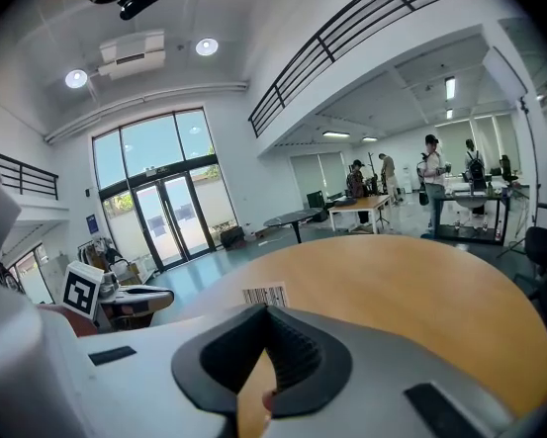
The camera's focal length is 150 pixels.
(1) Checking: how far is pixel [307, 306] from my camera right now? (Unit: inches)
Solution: 12.5
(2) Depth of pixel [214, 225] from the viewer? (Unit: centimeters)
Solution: 399.5
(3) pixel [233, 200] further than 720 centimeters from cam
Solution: no
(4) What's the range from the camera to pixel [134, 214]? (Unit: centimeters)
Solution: 302.1
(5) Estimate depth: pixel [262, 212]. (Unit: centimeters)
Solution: 442.1
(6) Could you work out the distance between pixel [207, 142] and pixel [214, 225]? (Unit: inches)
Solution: 94.4
